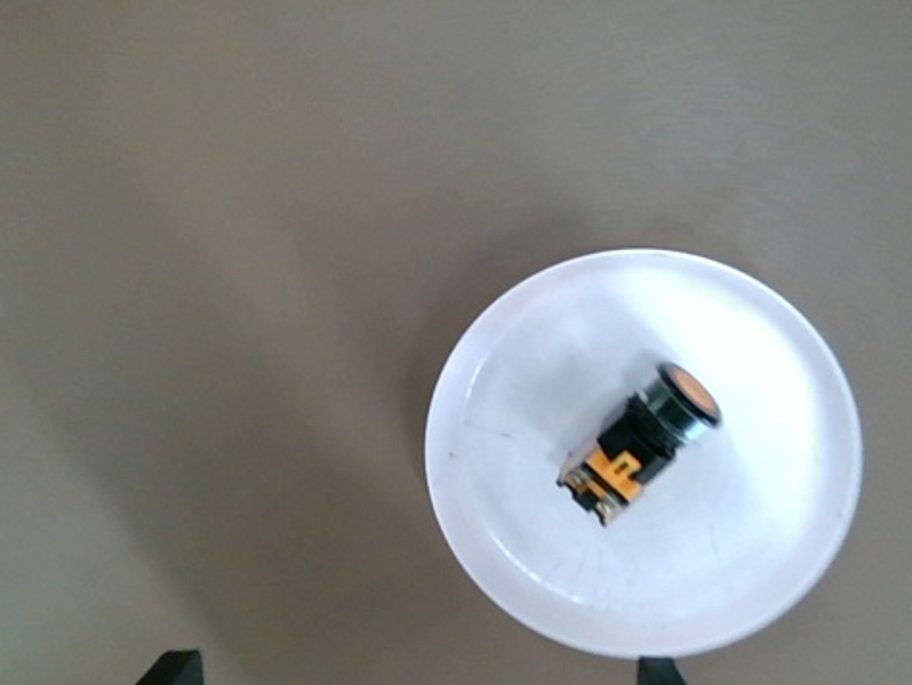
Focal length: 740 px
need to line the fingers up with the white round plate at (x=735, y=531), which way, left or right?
Right
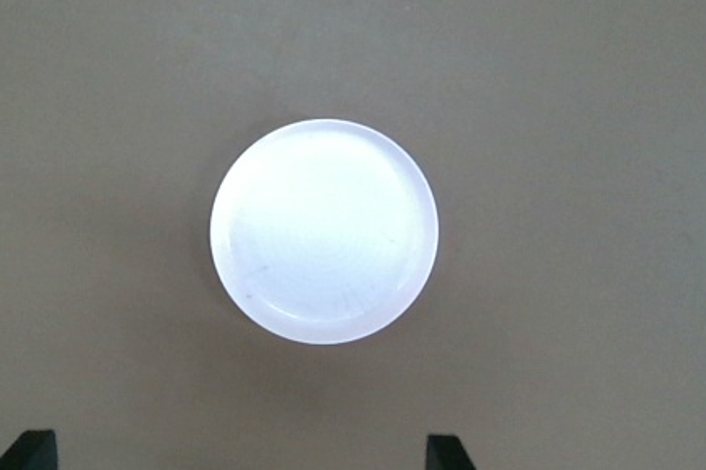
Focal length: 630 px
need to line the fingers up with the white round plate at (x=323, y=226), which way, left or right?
Right
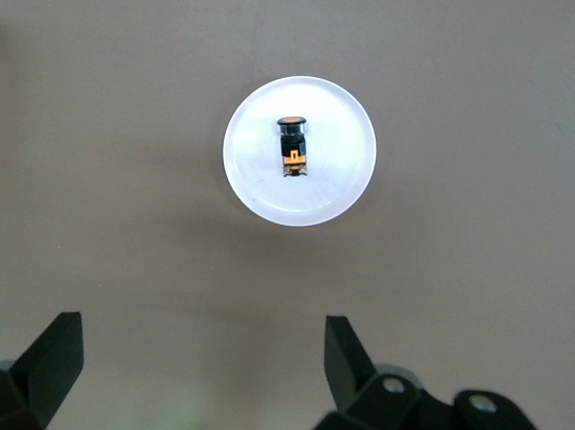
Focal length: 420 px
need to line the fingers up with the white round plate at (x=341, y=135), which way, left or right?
Right
